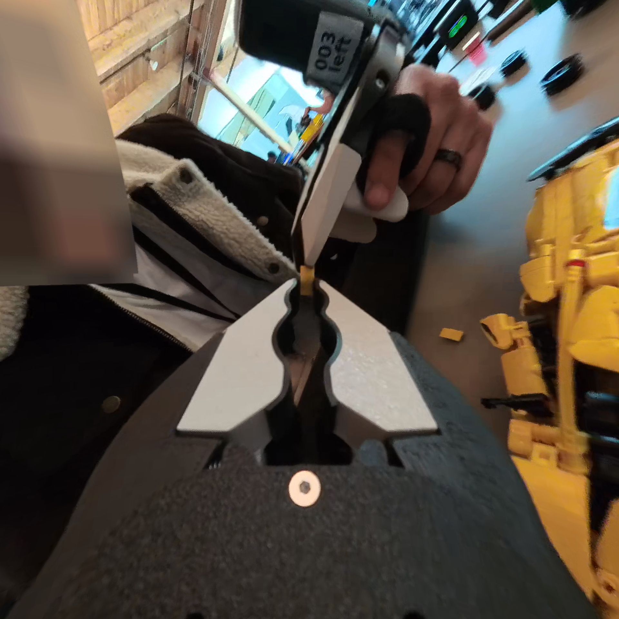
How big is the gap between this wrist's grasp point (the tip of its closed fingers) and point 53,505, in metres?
0.31

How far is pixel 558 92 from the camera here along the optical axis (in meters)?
0.27

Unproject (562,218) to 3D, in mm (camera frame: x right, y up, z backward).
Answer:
(140, 50, -144)

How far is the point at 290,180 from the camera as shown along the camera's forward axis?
38.3cm

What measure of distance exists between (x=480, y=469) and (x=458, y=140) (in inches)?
7.76

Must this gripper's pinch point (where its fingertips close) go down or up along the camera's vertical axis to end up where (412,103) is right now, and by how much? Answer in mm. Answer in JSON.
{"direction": "up", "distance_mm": 89}

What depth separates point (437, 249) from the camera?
0.938 ft

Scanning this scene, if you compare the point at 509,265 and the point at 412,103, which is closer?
the point at 412,103

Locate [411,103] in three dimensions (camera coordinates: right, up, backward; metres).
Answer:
(0.052, 0.105, -0.132)

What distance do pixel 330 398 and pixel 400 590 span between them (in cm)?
3.8

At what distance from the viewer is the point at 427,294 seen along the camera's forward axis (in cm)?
26.0

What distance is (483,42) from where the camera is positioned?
1.630 ft

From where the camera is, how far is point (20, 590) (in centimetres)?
23.7

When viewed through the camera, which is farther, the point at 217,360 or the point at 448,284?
the point at 448,284

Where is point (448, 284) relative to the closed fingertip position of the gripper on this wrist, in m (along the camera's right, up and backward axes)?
(0.132, 0.008, -0.094)

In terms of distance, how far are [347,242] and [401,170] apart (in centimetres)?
23.9

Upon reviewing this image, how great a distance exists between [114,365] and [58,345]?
5.1cm

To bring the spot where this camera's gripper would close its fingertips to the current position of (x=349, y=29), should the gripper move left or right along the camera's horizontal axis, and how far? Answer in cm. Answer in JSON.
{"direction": "right", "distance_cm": 2.7}

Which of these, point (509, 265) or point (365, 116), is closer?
point (365, 116)

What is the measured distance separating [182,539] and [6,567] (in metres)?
0.36

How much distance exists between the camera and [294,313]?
130mm

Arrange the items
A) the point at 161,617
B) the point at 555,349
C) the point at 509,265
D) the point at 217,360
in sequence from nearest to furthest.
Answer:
the point at 161,617
the point at 217,360
the point at 555,349
the point at 509,265

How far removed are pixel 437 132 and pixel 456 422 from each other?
0.586 feet

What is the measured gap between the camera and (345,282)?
13.83 inches

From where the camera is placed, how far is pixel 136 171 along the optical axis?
0.911ft

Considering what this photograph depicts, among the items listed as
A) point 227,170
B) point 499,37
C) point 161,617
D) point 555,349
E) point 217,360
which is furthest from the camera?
point 499,37

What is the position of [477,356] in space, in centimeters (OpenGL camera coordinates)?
(12.2, -3.4, -18.8)
